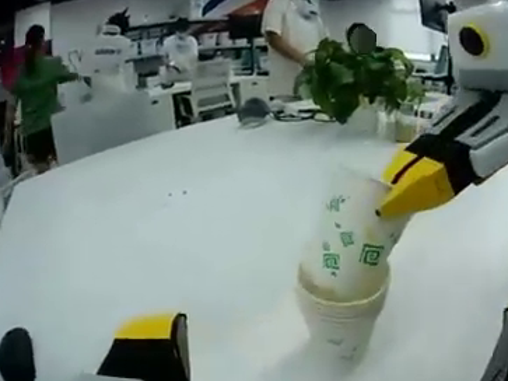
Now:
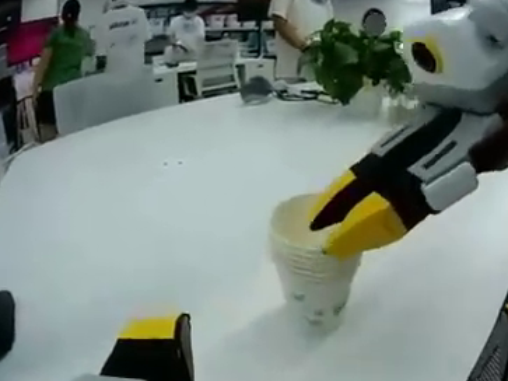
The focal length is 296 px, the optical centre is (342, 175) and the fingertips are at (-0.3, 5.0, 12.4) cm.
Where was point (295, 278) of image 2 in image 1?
[319, 308]
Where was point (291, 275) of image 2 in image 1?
[314, 306]
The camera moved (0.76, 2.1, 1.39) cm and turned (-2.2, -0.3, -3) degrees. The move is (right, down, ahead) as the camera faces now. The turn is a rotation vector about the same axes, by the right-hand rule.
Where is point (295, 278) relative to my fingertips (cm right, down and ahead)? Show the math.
Match in image 1: (319, 308)
Lens distortion: too large to triangulate
Depth ~ 20.1 cm
Right of the camera ~ -3.3 cm
Down from the camera ~ 7.3 cm
Offset = (right, down, depth) - fingertips = (-3.3, 7.3, 20.1) - (-0.3, 5.0, 12.4) = (-3.0, 2.3, 7.7) cm
Would the fingertips close on that exact spot? no
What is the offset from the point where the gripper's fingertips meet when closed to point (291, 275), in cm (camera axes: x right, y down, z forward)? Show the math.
Match in image 1: (314, 306)
Lens distortion: too large to triangulate
Depth ~ 20.1 cm
Right of the camera ~ -3.6 cm
Down from the camera ~ 7.1 cm
Offset = (right, down, depth) - fingertips = (-3.6, 7.1, 20.1) - (-0.3, 5.0, 12.4) = (-3.3, 2.1, 7.7) cm
Would the fingertips close on that exact spot? no
